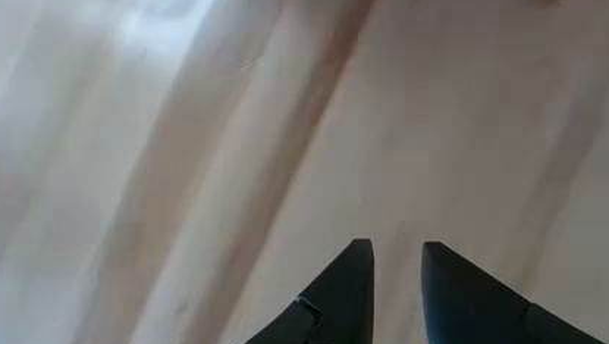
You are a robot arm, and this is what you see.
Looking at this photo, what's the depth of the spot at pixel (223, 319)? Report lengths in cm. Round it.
20 cm
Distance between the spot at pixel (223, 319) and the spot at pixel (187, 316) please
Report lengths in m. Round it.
0.02 m
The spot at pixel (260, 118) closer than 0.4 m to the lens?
Yep
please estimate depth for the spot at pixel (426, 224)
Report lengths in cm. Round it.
17 cm
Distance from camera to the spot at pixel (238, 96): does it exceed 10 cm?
Yep
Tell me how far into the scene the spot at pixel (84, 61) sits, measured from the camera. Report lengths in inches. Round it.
11 in
